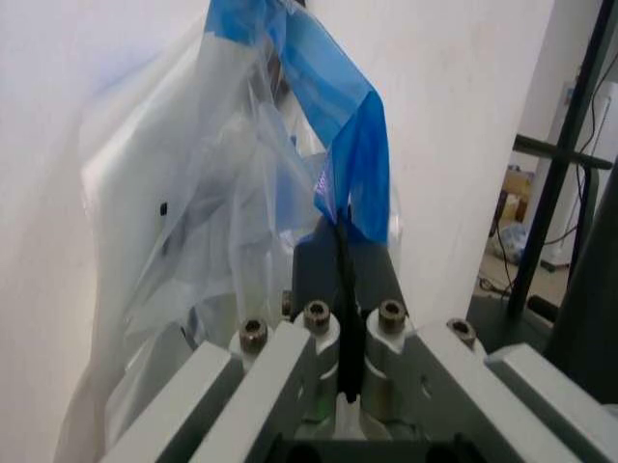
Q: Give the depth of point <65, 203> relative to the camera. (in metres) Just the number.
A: 0.220
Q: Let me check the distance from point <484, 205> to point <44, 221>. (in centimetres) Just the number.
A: 59.9
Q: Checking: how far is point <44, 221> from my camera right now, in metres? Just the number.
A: 0.217
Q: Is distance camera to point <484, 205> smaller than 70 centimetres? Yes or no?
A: Yes
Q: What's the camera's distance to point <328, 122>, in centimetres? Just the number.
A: 13.6
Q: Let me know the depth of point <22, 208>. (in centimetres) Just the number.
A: 20.8
